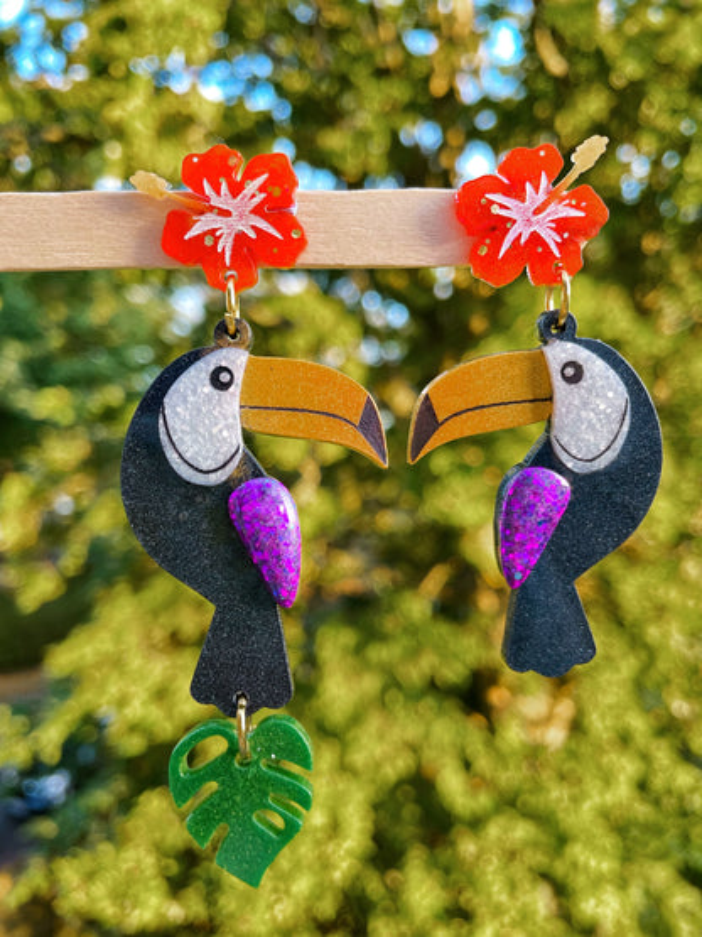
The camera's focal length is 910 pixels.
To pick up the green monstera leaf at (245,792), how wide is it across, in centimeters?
1.7
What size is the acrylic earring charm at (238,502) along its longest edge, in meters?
0.086
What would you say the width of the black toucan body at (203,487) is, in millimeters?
30
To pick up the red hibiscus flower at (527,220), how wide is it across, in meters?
0.017
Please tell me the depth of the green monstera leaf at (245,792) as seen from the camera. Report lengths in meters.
0.110
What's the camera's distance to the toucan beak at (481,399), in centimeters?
11.0
